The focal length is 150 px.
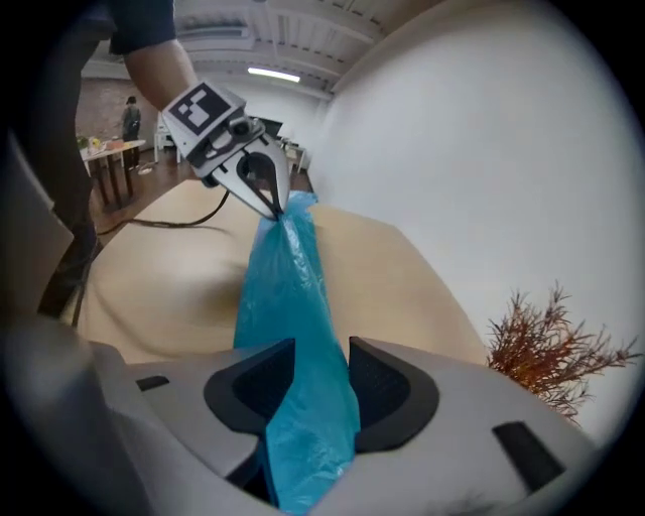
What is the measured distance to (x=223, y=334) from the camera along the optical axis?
169 mm

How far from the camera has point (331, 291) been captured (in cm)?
29.3

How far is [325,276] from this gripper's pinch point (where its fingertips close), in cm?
21.3

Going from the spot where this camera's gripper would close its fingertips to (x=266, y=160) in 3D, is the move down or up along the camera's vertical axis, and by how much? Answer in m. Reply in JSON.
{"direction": "up", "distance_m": 0.184}

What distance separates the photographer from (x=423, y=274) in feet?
1.62

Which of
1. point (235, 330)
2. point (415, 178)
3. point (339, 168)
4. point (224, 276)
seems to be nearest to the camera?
point (235, 330)

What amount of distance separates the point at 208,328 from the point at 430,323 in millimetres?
458

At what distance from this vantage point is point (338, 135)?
1.86m

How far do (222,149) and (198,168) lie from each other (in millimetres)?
37

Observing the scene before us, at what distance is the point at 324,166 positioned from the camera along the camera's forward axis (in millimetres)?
2253

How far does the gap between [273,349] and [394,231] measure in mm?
775

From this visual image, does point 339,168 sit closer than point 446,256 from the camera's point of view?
No

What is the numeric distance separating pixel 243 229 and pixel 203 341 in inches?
10.33

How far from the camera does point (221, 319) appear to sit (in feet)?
0.59

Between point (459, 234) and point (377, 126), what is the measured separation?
3.884 feet

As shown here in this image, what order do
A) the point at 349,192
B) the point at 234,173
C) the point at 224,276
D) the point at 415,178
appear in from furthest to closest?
the point at 349,192 > the point at 415,178 > the point at 224,276 > the point at 234,173

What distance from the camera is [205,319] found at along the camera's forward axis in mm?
171

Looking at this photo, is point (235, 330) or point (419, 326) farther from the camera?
point (419, 326)

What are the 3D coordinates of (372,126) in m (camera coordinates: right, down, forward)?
(0.433, -1.216, 1.082)

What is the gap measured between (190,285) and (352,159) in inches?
66.58

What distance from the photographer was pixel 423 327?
0.30 m

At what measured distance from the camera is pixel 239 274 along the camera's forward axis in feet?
0.81

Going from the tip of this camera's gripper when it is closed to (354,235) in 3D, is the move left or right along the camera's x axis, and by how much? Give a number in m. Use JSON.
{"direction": "right", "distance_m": 0.109}

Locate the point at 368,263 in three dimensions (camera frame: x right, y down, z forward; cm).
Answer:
(12.2, 1.0, 41.5)

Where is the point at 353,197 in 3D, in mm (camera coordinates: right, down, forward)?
(260, -575, 1313)

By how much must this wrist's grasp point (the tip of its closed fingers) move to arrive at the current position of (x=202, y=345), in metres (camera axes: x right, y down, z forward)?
(-0.150, 0.056, 0.040)

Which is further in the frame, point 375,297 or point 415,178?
point 415,178
